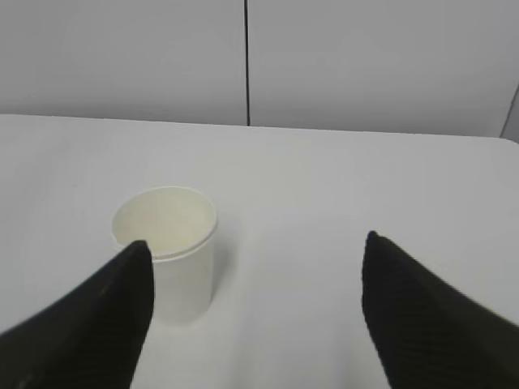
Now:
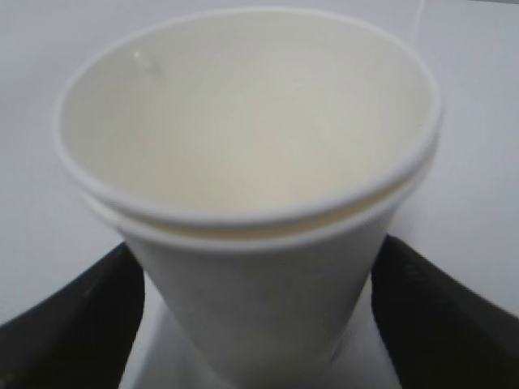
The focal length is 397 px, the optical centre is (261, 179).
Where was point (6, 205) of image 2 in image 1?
[29, 281]
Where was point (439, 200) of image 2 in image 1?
[248, 242]
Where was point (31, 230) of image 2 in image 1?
[50, 291]
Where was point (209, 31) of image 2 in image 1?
[146, 196]
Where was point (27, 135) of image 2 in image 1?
[22, 241]
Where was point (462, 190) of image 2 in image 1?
[257, 236]
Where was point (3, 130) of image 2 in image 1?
[3, 241]
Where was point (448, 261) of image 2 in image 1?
[250, 266]
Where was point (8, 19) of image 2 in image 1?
out of view
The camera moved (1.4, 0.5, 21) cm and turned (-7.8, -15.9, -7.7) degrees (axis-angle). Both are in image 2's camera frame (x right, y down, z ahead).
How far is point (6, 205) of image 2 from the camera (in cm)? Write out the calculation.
In image 1: (29, 281)
Lens distortion: small
Without the rotation = (29, 281) rotated by (7.8, 15.9, 7.7) degrees = (155, 196)
Disparity in x = 155 - 6 = 149 px
Pixels from centre = 155 - 261 = -106 px
Depth = (focal length × move right - pixels from centre × move ahead) / disparity = (397 × 1.4 - (-106) × 21) / 149 = (555.8 - (-2226)) / 149 = 2781.8 / 149 = 18.7 cm
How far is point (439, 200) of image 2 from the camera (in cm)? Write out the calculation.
In image 1: (248, 242)
Lens distortion: small
Without the rotation = (248, 242) rotated by (7.8, 15.9, 7.7) degrees = (355, 193)
Disparity in x = 355 - 439 = -84 px
Pixels from centre = 355 - 261 = 94 px
Depth = (focal length × move right - pixels from centre × move ahead) / disparity = (397 × 1.4 - 94 × 21) / (-84) = (555.8 - 1974) / (-84) = -1418.2 / (-84) = 16.9 cm
